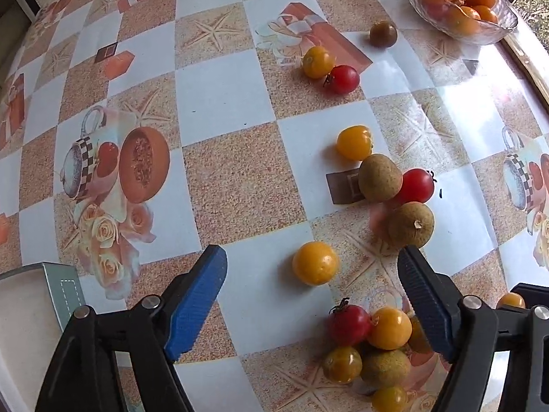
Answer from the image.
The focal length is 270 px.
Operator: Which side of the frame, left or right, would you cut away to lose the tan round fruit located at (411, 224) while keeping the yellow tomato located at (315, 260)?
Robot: right
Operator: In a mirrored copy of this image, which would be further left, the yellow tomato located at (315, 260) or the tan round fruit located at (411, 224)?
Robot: the tan round fruit
